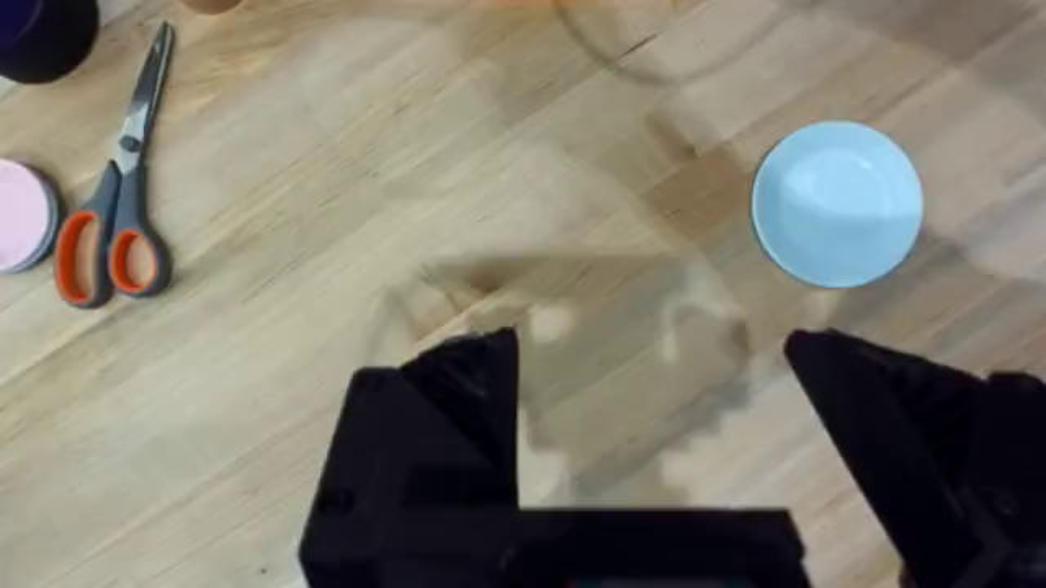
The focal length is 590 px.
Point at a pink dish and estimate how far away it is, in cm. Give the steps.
Pixel: (25, 213)
Opposite edges: (31, 167), (31, 268)
Size in pixels = 268 − 167 = 101 px
Real size ≈ 7.1 cm
Depth = focal length × real size ÷ size in pixels = 590 × 7.1 ÷ 101 = 41.5 cm
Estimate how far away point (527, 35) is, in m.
0.43
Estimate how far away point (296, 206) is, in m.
0.43
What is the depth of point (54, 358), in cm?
42.6
